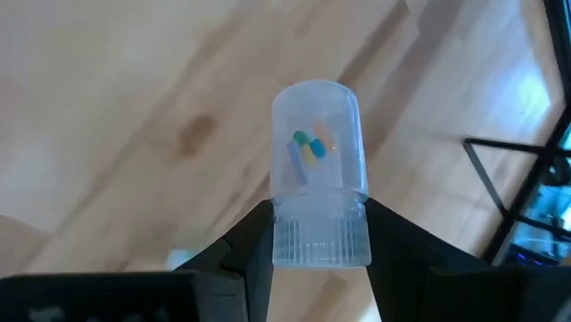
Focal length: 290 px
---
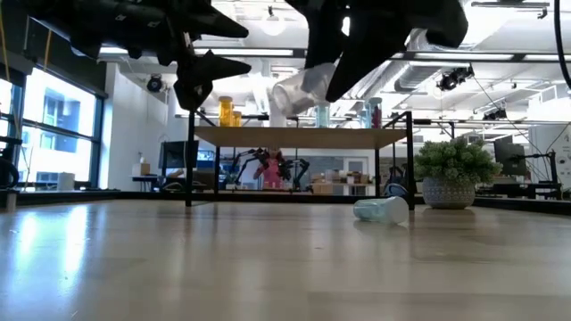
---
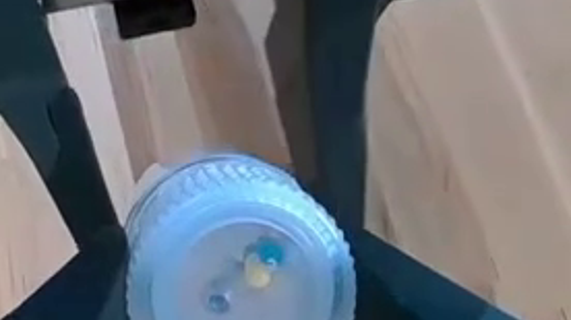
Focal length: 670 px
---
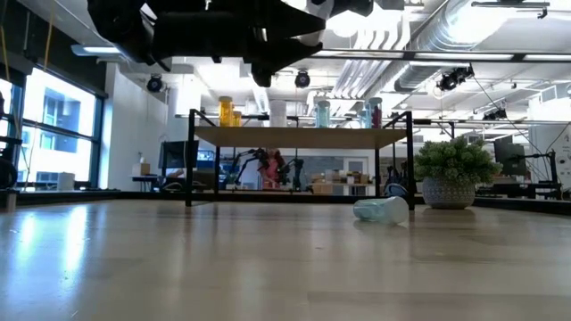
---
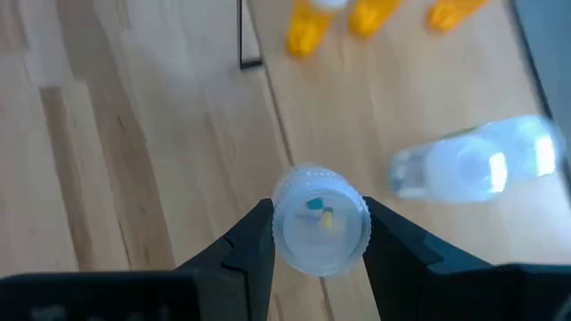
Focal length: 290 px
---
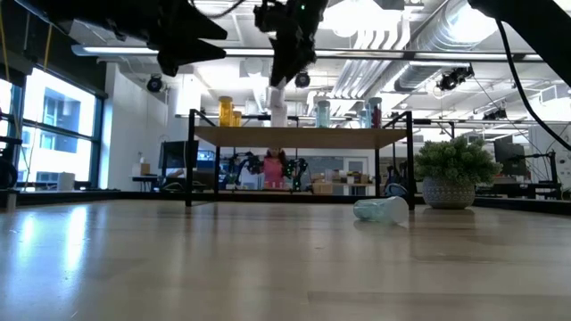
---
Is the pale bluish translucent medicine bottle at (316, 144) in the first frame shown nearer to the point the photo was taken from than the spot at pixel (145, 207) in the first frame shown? yes
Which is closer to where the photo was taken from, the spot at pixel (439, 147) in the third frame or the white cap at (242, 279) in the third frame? the white cap at (242, 279) in the third frame
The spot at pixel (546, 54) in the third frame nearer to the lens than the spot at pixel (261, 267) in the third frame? no
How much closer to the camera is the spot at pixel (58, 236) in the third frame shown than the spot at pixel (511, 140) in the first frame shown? 7.2 cm
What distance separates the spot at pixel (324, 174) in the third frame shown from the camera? 14.4 cm
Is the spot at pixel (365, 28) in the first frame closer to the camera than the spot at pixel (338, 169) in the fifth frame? no
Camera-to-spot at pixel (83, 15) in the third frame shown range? 39.8 cm
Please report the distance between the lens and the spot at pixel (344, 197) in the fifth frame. 9.2 cm
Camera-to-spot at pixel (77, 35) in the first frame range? 15.9 cm
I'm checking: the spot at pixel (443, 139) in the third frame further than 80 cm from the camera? no
